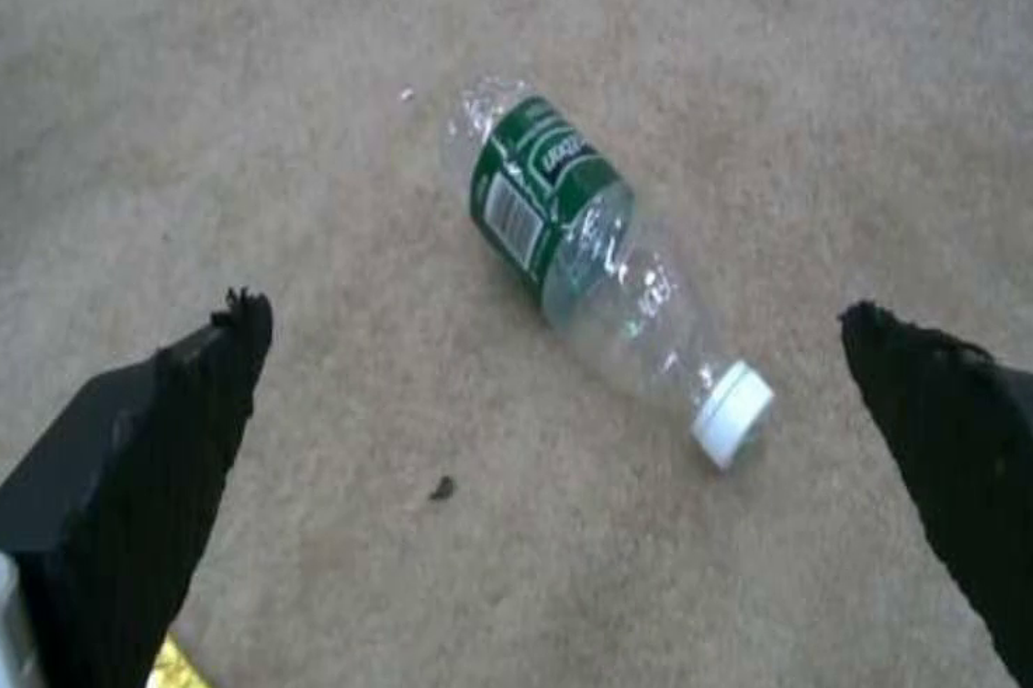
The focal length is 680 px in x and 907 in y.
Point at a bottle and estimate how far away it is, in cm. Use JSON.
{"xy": [594, 254], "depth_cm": 28.9}
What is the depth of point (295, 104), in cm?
43.9
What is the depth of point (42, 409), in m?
0.320
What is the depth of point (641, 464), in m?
0.294
